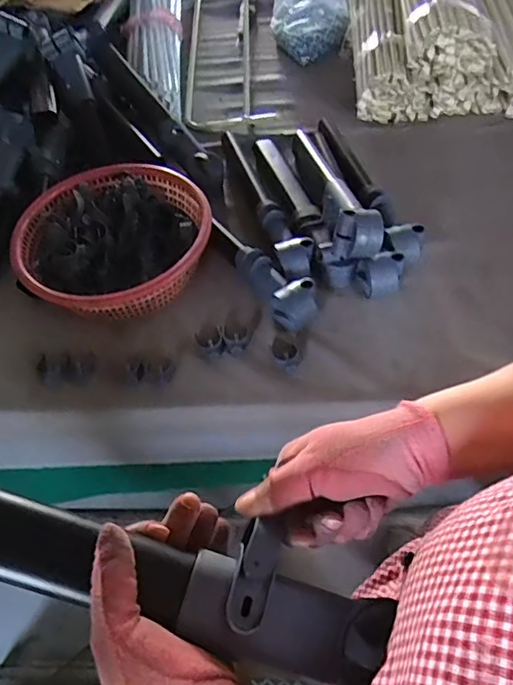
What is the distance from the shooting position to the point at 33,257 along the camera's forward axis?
2.673 feet

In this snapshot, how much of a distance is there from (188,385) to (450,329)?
398 mm

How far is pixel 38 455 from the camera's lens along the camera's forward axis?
2.794 feet

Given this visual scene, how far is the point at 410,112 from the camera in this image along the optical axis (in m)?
1.08

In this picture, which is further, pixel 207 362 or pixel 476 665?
pixel 207 362

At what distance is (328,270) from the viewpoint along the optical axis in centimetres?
81.1

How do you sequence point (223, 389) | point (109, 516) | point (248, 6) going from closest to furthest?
point (223, 389)
point (109, 516)
point (248, 6)

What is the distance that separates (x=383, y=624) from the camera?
1.003ft

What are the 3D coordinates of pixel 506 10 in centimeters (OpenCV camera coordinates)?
(56.0, -73.6, 119.9)

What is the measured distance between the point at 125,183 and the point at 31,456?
0.48 m

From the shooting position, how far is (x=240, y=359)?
761 millimetres

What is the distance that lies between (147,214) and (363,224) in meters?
0.36

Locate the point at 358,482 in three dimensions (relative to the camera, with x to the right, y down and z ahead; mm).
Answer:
(65, 90, 323)

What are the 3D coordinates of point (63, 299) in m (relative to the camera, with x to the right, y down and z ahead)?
(-0.276, -0.059, 0.755)

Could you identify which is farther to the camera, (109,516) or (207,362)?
(109,516)

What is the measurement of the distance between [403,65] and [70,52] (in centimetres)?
64.2

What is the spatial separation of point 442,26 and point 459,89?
0.12m

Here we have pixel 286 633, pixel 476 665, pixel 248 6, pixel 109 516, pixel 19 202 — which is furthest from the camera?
pixel 248 6

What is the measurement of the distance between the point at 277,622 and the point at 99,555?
113 millimetres

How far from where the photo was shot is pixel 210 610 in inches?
11.82

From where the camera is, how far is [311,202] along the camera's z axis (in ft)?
2.98

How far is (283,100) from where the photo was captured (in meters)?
1.21

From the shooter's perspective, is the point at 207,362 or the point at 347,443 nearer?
the point at 347,443
